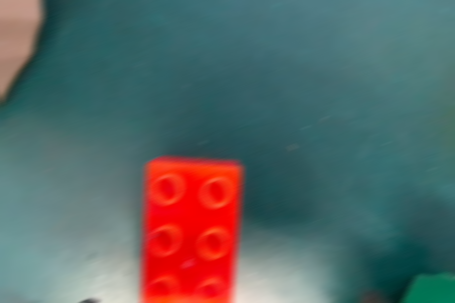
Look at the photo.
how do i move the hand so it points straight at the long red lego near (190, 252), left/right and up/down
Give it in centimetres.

Left by 1.1 cm, then up by 0.8 cm

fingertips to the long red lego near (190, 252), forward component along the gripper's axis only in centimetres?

Roughly 1.2 cm

